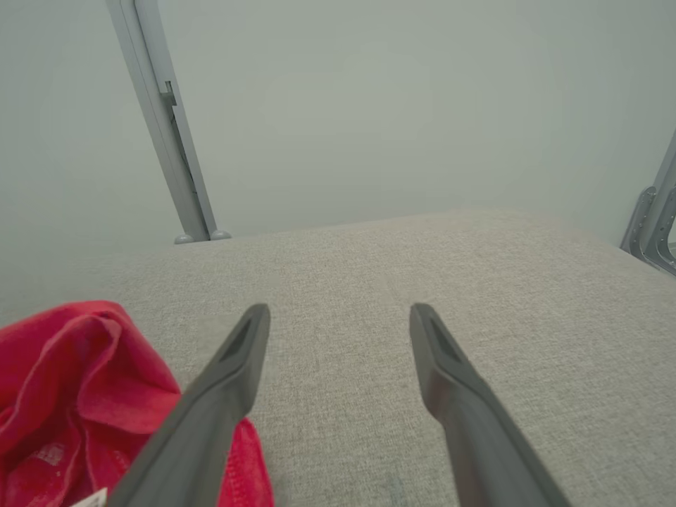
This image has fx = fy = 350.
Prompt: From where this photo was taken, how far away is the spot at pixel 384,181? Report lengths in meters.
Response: 0.693 meters

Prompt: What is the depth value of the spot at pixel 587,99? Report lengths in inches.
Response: 26.3 inches

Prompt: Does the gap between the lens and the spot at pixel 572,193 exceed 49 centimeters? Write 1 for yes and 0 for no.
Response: 1

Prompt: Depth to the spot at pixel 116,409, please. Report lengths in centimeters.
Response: 12.1 centimeters

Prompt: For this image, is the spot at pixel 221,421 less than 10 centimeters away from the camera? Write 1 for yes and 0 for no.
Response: 1

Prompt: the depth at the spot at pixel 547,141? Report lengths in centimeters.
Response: 69.8 centimeters

